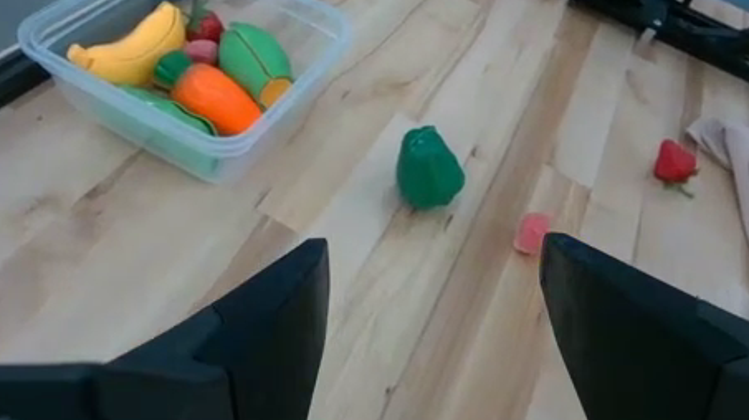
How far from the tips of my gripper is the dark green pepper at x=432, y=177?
Distance is 0.262 meters.
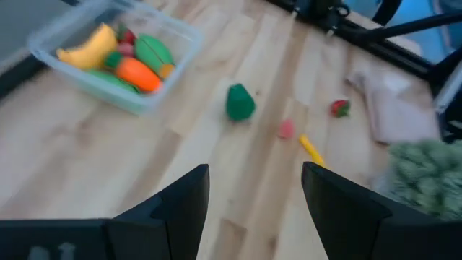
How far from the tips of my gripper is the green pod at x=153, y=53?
Distance is 0.307 meters.
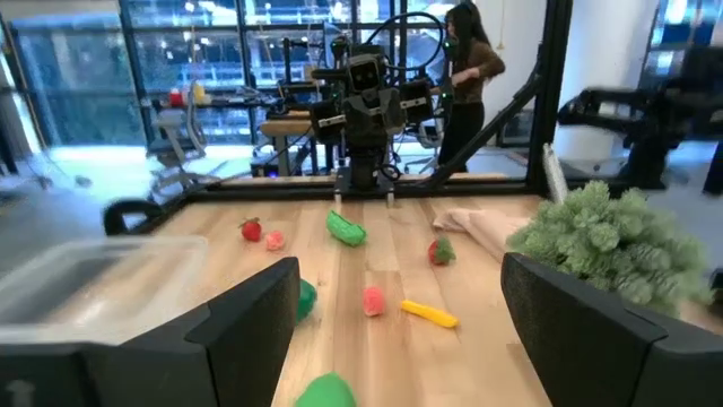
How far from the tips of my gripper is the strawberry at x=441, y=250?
Distance is 0.396 meters.
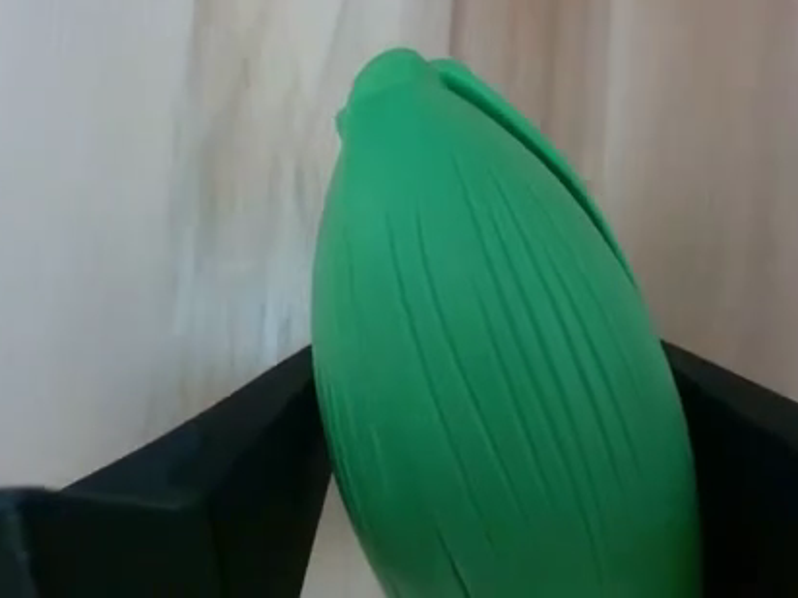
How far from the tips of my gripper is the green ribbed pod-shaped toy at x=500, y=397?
Distance is 0.039 meters.
